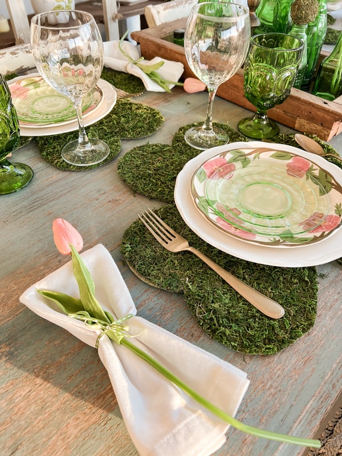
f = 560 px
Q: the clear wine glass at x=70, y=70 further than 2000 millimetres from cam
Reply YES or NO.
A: NO
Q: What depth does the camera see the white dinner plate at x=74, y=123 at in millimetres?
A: 809
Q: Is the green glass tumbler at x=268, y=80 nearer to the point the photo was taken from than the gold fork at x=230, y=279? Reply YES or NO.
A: NO
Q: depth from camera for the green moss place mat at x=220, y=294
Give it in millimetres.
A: 595
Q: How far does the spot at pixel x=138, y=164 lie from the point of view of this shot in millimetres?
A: 769
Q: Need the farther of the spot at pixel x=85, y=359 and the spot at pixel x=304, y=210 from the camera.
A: spot at pixel x=304, y=210
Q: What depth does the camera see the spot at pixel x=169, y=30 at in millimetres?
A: 1075
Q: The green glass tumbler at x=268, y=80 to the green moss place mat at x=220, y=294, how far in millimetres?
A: 358
